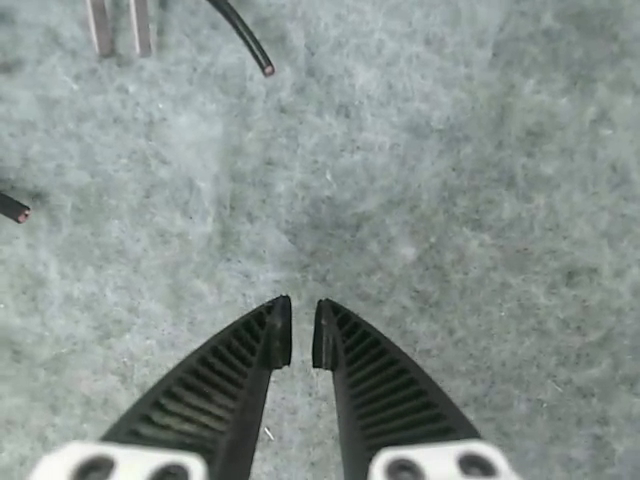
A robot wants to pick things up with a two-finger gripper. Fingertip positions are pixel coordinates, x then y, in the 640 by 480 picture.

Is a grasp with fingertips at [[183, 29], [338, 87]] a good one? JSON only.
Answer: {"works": false, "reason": "slips"}

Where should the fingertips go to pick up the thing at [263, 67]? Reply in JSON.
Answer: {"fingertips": [[192, 101], [328, 9]]}

